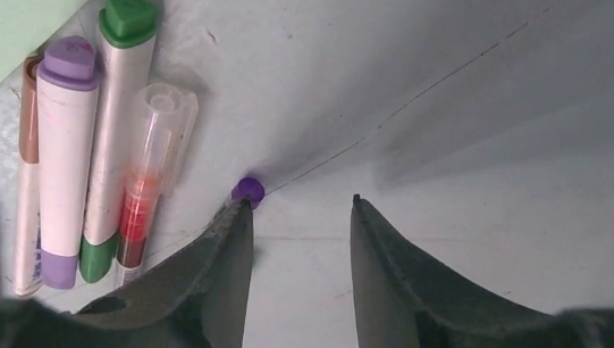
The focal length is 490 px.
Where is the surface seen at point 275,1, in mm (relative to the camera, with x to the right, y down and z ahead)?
(-7, -39, 109)

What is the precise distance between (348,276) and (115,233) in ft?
0.295

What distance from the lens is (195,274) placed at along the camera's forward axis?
87 millimetres

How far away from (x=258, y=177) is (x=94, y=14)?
0.220 feet

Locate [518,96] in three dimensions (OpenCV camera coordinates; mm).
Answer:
(55, -20, 126)

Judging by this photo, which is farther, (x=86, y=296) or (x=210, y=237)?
(x=86, y=296)

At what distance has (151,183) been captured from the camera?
14.6cm

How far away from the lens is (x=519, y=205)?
16.0 centimetres

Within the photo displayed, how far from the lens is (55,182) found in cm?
13.8

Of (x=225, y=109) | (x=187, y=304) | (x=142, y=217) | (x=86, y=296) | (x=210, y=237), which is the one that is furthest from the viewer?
(x=86, y=296)

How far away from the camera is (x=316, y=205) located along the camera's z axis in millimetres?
164

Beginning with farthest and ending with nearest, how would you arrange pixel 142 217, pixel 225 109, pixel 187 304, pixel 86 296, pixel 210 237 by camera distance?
pixel 86 296, pixel 142 217, pixel 225 109, pixel 210 237, pixel 187 304

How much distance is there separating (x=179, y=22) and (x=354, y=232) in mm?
70

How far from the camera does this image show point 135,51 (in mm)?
110

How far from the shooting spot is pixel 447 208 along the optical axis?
0.533ft

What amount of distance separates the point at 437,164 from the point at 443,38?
0.044m

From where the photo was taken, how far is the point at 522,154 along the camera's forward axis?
0.466 ft

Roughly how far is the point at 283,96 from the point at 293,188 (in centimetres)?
3.8

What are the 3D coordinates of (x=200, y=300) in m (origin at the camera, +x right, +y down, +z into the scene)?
(-0.016, 0.019, 0.074)

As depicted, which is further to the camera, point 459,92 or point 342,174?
point 342,174

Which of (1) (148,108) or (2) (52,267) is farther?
(2) (52,267)

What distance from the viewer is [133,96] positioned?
0.121 metres

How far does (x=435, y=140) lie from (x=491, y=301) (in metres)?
0.072
